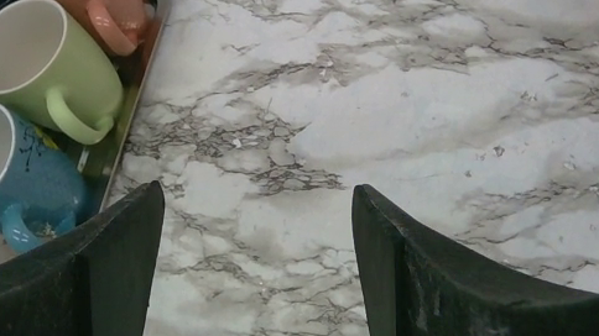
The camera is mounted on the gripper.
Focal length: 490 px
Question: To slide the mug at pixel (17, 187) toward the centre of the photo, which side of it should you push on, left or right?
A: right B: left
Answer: B

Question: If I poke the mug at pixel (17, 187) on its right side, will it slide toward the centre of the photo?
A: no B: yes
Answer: A

